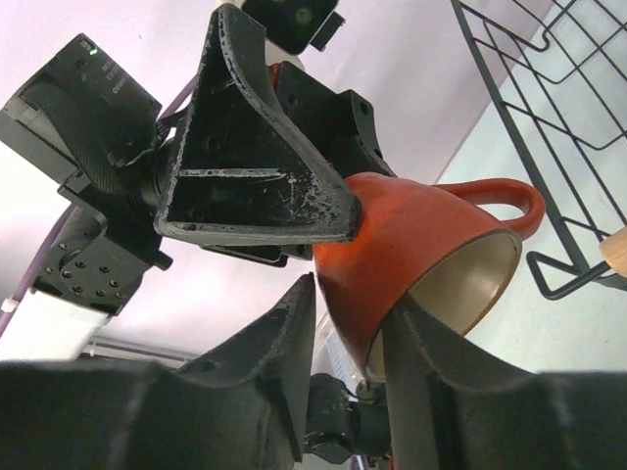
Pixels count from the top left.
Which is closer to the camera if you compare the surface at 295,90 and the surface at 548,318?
the surface at 295,90

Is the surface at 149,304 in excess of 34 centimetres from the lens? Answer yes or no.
yes

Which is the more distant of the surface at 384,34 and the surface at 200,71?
the surface at 384,34

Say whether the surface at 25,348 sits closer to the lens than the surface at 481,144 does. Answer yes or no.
yes

